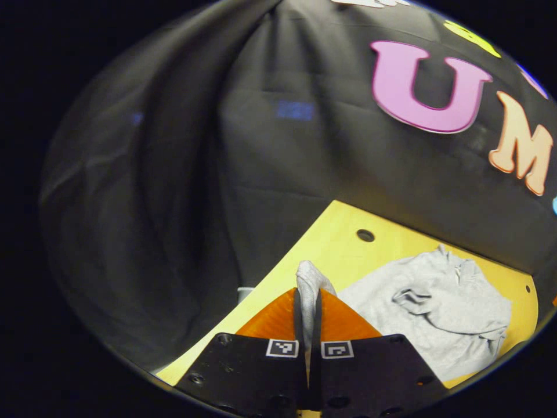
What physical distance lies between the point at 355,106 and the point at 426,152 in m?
0.24

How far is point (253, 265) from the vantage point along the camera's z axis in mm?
915

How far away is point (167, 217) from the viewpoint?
447 mm

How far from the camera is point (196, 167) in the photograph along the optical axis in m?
0.51

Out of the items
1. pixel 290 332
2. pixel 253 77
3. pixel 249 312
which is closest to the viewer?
pixel 290 332

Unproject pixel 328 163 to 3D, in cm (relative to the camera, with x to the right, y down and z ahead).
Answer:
(14.2, -15.3, 51.7)

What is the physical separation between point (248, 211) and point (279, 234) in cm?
15.9

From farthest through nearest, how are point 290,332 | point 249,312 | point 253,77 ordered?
1. point 253,77
2. point 249,312
3. point 290,332

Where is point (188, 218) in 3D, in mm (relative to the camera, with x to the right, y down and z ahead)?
(-283, 32, 536)

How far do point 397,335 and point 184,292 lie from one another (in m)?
0.69

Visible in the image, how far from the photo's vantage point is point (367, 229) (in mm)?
479

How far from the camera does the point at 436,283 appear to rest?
262 mm

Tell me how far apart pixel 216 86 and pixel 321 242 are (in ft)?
1.88

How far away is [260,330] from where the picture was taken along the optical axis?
7.9cm

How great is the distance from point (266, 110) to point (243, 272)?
0.92m

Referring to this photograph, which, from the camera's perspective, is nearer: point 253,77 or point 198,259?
point 253,77

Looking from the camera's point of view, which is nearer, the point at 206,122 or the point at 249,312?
the point at 249,312

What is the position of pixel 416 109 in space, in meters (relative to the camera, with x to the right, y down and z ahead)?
(0.338, -0.300, 0.311)

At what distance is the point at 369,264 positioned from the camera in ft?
1.19

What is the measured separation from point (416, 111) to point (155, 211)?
72.2 cm

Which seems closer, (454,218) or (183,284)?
(454,218)

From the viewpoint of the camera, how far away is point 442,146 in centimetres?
32.1

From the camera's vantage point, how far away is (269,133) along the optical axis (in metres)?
0.54
